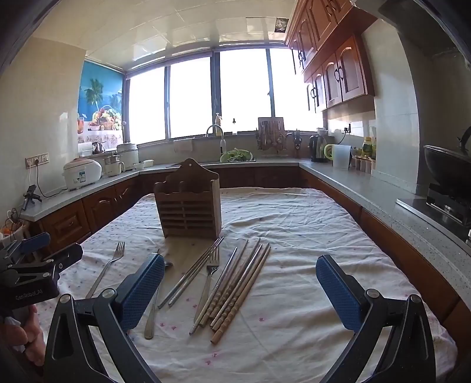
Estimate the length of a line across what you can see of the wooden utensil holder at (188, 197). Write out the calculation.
True size ~ 18.7 cm
Edge pixels: (185, 160), (189, 236)
Size in the image = sqrt((189 - 185)**2 + (236 - 160)**2) = 76 px
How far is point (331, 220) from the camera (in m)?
0.46
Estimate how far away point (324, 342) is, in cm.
14.8
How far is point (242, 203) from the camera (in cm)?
64.2
